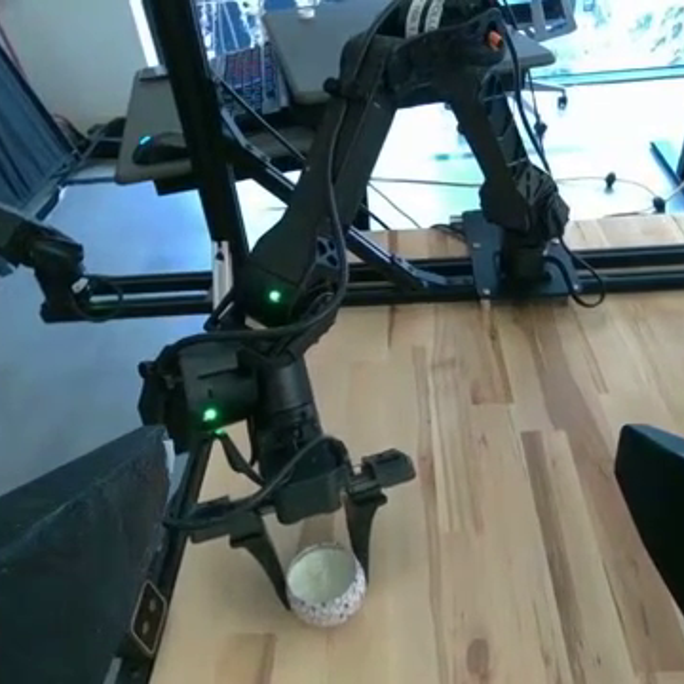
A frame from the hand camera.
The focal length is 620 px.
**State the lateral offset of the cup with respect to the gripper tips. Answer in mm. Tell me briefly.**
32 mm left to line up with the cup.

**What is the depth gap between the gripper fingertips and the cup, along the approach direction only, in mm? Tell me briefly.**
297 mm forward.

